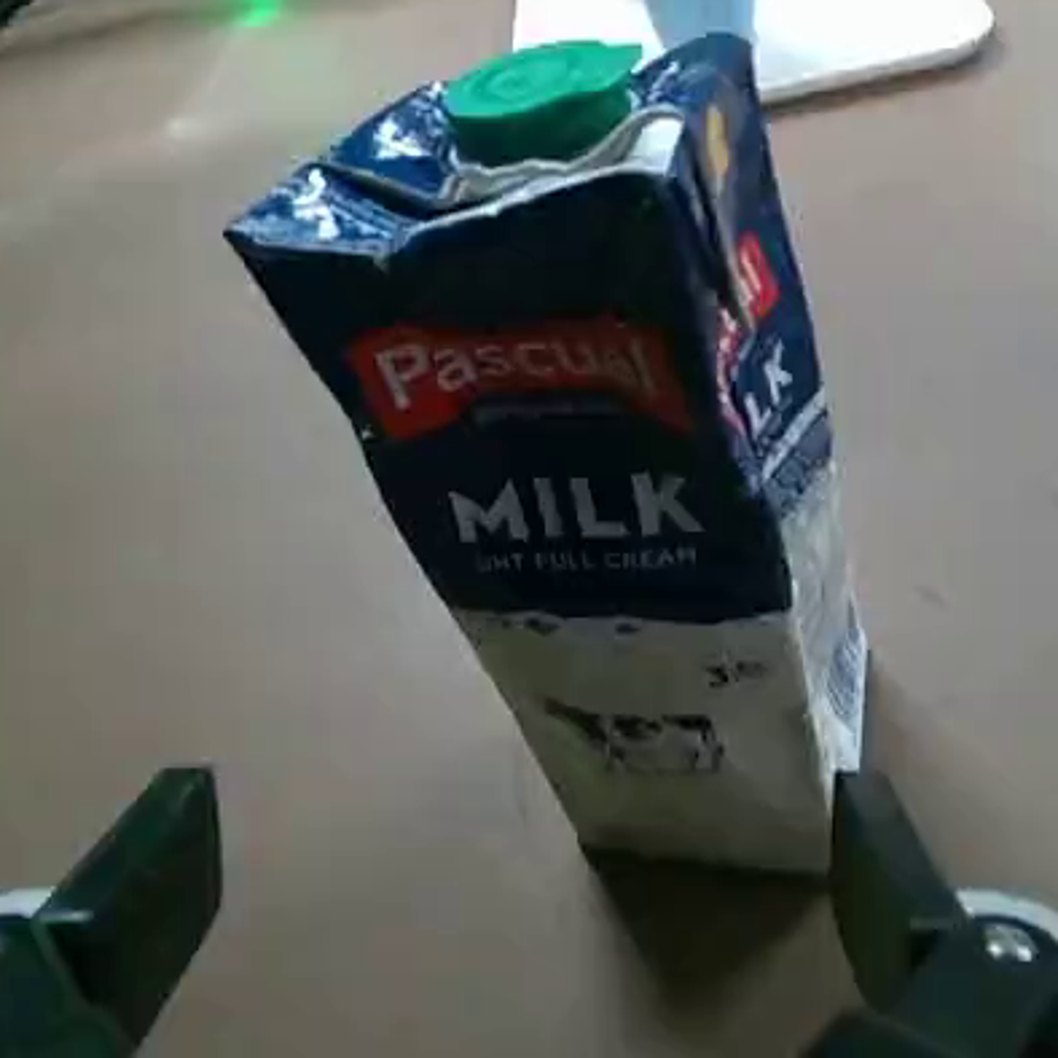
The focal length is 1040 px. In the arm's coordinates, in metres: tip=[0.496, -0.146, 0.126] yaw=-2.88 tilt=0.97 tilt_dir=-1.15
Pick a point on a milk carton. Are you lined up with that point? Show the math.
Milk carton: pixel (589, 468)
Where the gripper would land, going straight down: (681, 1045)
Error right in the image ≈ 0.014 m, after correcting for the viewing angle (in raw pixels, the point is left of the landing spot)
Error up in the image ≈ 0.044 m
Image right, in the arm's axes = (cos(yaw), sin(yaw)) = (cos(-2.88), sin(-2.88)) = (-0.966, -0.259)
Image up, in the arm's axes = (-sin(yaw), cos(yaw)) = (0.259, -0.966)
Move = error right · image right + error up · image up = 0.014 · (-0.966, -0.259) + 0.044 · (0.259, -0.966) = (-0.002, -0.046) m
Target = tip + move = (0.496, -0.146) + (-0.002, -0.046) = (0.494, -0.192) m
Length of the move = √((-0.002)² + (-0.046)²) = 0.046 m
Lined up (within 0.02 m)? 0.046 ≥ 0.02, so no
